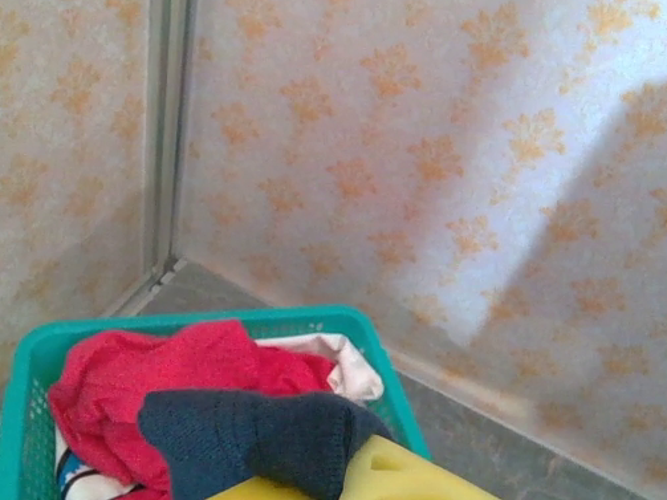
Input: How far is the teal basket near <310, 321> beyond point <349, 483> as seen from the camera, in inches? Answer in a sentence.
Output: The front-to-back separation from point <349, 483> back to the teal basket near <310, 321> is 19.9 inches.
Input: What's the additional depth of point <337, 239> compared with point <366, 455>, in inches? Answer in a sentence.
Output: The difference in camera distance, point <337, 239> minus point <366, 455>, is 21.3 inches.
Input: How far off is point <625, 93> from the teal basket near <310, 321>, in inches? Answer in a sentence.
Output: Measured in 3D, the distance from the teal basket near <310, 321> to point <625, 93> is 14.4 inches.
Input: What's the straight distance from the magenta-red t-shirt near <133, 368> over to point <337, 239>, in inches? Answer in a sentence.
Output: The 3D distance between the magenta-red t-shirt near <133, 368> and point <337, 239> comes to 10.8 inches.
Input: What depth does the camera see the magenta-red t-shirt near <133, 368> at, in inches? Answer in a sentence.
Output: The magenta-red t-shirt near <133, 368> sits 18.0 inches from the camera.
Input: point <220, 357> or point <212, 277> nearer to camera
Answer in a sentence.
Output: In this photo, of point <220, 357> and point <212, 277>, the one closer to the camera is point <220, 357>.
